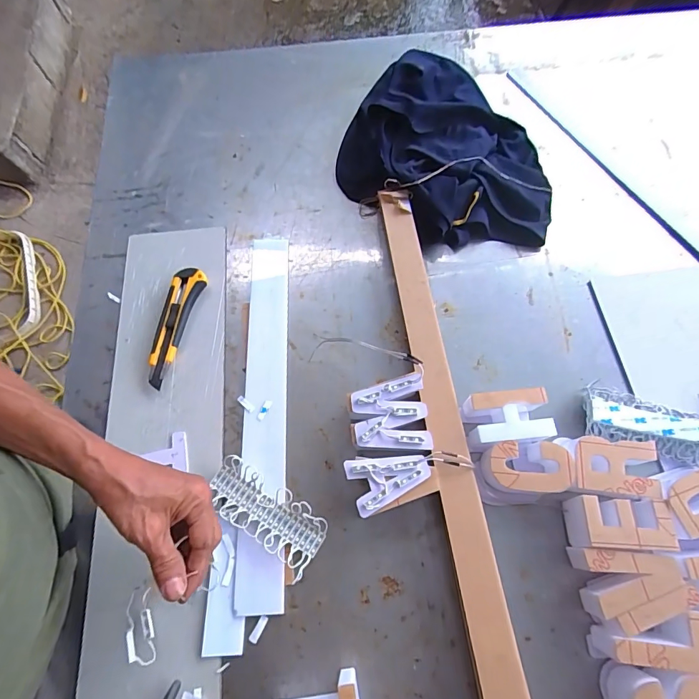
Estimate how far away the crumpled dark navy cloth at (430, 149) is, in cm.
60.1
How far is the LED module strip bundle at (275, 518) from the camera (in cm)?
44.7
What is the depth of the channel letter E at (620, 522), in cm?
42.4
